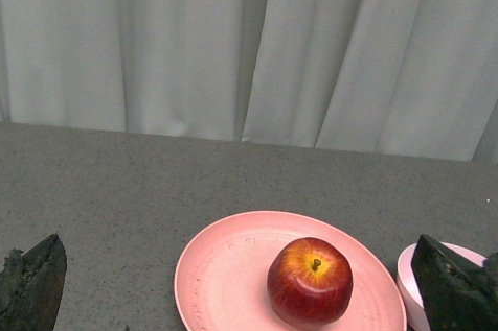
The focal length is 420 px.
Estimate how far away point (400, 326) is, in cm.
39.1
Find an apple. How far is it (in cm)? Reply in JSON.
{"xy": [309, 278], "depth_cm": 37.1}
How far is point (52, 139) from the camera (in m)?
0.709
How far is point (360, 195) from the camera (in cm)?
61.0
